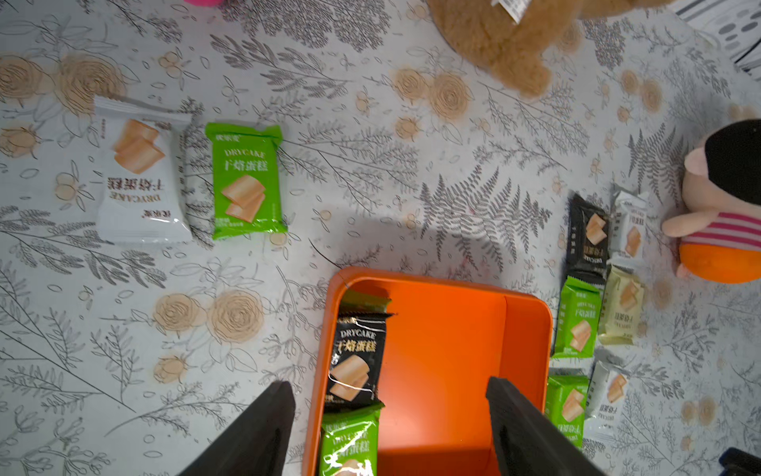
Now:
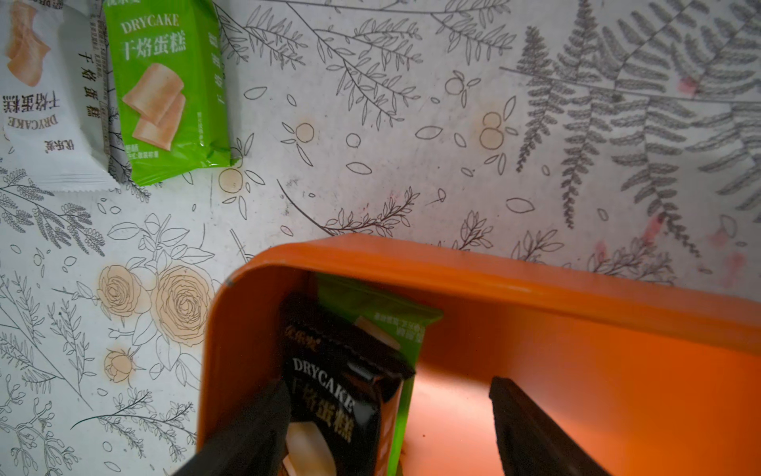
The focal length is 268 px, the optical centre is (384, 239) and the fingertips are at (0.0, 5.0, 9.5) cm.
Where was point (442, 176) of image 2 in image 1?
[392, 239]
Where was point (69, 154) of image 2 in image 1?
[164, 219]
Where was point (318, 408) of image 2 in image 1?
[356, 347]
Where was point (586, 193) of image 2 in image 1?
[444, 247]
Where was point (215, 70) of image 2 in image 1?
[278, 180]
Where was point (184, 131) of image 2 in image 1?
[262, 213]
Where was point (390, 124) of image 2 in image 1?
[369, 215]
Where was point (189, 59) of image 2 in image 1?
[269, 176]
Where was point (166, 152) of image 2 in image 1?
[249, 223]
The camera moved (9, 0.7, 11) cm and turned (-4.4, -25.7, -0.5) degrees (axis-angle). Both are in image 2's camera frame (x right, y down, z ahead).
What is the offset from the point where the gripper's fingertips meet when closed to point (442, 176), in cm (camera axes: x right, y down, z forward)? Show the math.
Same point in image 1: (392, 239)
Lens distortion: small
Corrected for the turn = (392, 239) rotated by (4.4, 25.7, 0.5) degrees = (523, 217)
Shift in x = 523 - 442 = 81 px
Pixels from centre = 523 - 384 = 139 px
Depth = (focal length × move right - pixels from centre × move ahead) / shift = (268 × 9 - 139 × 11) / 81 = (2412 - 1529) / 81 = 883 / 81 = 10.9 cm
Right of the camera ≈ 2.4 cm
Down from the camera ≈ -2.4 cm
Offset = (right, down, depth) - fingertips = (2.4, -2.4, 10.9) - (0.0, 5.0, 9.5) = (2.4, -7.4, 1.4) cm
Between the fingers? no
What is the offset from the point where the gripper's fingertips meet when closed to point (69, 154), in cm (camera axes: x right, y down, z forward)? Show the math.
Same point in image 1: (164, 219)
Lens distortion: small
Corrected for the turn = (164, 219) rotated by (4.4, 25.7, 0.5) degrees = (318, 203)
Shift in x = 318 - 69 = 249 px
Pixels from centre = 318 - 384 = -66 px
Depth = (focal length × move right - pixels from centre × move ahead) / shift = (268 × 9 - (-66) × 11) / 249 = (2412 - (-726)) / 249 = 3138 / 249 = 12.6 cm
Right of the camera ≈ -14.9 cm
Down from the camera ≈ -3.8 cm
Offset = (right, down, depth) - fingertips = (-14.9, -3.8, 12.6) - (0.0, 5.0, 9.5) = (-14.9, -8.8, 3.1) cm
Between the fingers? no
